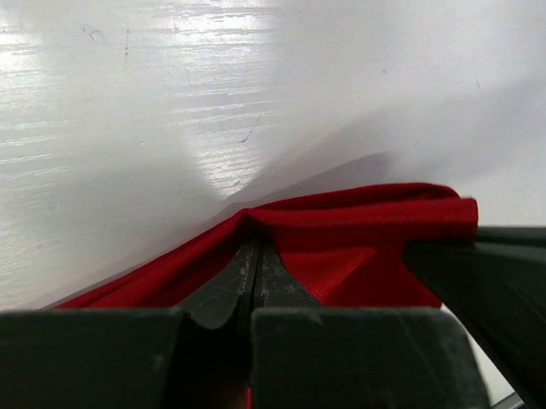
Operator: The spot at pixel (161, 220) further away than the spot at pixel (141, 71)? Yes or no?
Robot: yes
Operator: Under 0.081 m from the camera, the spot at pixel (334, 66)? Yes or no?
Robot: no
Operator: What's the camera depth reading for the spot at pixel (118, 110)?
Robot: That's 0.109 m.
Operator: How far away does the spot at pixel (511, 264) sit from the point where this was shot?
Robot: Close to 0.107 m.
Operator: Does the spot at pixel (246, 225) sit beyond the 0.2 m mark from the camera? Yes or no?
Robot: no
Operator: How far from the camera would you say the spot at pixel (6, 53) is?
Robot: It's 0.093 m away.
